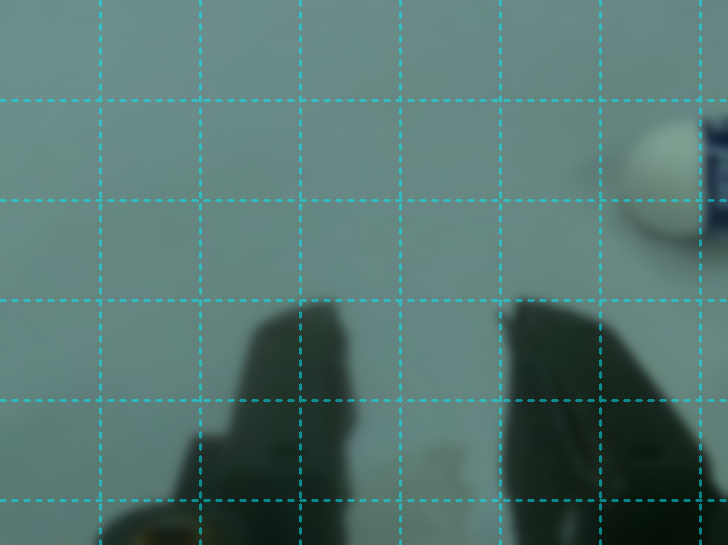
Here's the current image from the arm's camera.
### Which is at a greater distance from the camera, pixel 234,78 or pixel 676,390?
pixel 234,78

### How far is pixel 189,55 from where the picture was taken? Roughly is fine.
256 mm

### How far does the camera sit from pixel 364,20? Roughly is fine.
273 mm

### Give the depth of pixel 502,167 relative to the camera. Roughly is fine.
241 mm

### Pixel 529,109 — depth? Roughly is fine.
256 mm

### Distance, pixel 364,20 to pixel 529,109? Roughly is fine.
54 mm

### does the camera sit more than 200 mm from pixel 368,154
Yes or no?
yes

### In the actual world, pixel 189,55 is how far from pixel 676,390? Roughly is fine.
147 mm

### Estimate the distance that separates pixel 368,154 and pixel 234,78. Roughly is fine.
43 mm

